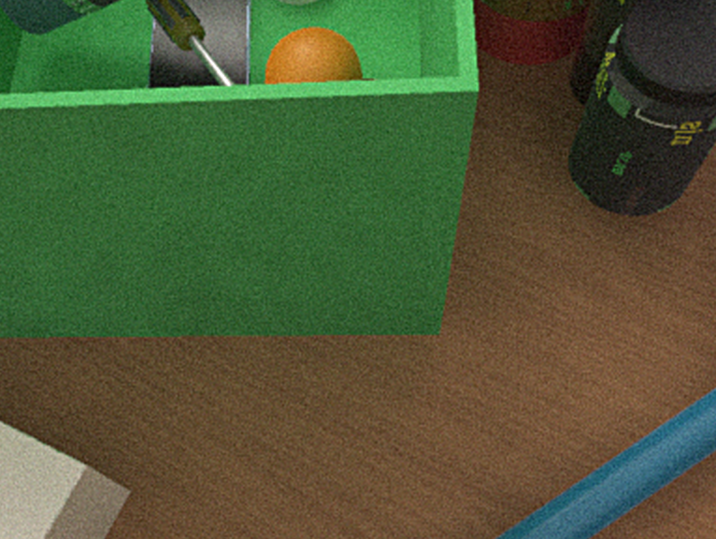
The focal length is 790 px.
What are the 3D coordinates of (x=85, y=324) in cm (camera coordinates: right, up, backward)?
(-15.9, -3.2, -45.1)

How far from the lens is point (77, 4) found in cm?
49.1

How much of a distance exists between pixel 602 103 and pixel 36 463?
341mm

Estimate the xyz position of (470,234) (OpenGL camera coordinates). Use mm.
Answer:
(68, 21, -490)

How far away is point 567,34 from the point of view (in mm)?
525

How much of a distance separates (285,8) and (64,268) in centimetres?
28.0

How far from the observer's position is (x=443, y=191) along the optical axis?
32.1cm

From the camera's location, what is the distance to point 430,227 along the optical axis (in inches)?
13.66

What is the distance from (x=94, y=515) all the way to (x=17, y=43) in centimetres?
35.4

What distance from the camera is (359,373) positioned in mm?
453

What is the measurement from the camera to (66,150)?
0.293 meters

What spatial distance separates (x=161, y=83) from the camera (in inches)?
21.16

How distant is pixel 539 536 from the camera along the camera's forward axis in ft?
1.270

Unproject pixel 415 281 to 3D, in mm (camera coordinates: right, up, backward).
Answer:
(29, -6, -397)

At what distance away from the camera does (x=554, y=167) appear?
50.9cm
